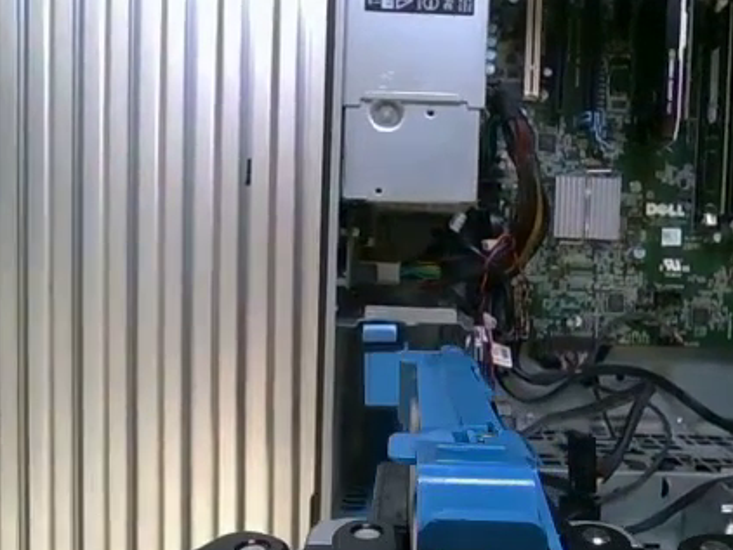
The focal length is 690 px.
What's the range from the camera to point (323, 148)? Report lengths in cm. about 32 centimeters
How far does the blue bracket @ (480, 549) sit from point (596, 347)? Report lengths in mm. about 392 millimeters
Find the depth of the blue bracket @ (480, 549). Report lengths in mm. about 99 millimeters
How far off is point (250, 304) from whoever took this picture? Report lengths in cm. about 51 centimeters
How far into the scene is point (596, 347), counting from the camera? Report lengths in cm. about 46 centimeters
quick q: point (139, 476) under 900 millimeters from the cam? yes
